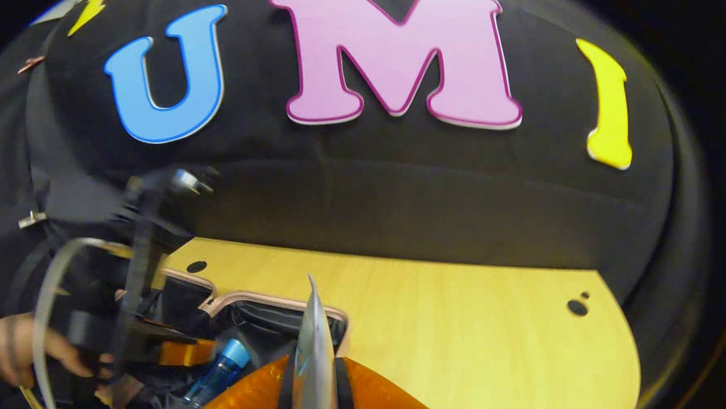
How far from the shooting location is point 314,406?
66 millimetres

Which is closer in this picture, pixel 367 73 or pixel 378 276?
pixel 367 73

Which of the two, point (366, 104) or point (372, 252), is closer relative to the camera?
point (366, 104)

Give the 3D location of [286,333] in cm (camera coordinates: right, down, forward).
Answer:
(-10.8, 21.4, 33.4)

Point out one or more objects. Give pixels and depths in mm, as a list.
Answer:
- silver tube (314,368): 90 mm

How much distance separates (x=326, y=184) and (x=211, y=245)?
0.413 meters

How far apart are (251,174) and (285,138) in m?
0.115

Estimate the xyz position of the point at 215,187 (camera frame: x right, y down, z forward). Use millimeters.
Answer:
(-312, -50, 507)

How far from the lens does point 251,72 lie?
0.357 metres

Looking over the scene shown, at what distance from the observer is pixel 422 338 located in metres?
0.360

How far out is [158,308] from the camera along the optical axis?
0.317 m

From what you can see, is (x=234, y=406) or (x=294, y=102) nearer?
(x=234, y=406)

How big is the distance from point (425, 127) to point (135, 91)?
54.8 cm

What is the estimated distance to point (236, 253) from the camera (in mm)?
599

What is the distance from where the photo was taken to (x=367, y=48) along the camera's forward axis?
1.084ft

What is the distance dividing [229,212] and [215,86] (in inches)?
12.83

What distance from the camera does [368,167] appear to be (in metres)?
0.445

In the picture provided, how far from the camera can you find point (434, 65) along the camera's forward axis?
33.3cm
